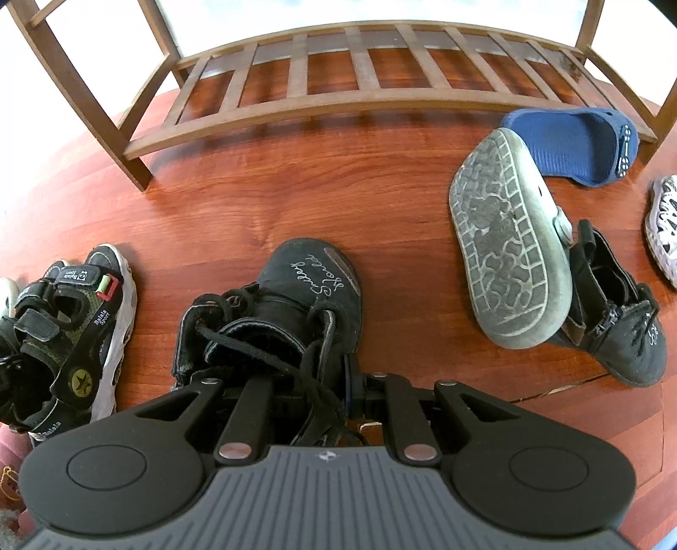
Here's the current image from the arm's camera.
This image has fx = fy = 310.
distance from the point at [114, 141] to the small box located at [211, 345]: Small box not found.
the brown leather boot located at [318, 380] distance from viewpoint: Not in the image.
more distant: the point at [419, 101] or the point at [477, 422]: The point at [419, 101].
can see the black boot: Y.
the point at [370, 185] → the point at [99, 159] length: 413 millimeters.
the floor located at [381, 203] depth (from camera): 256 millimeters.
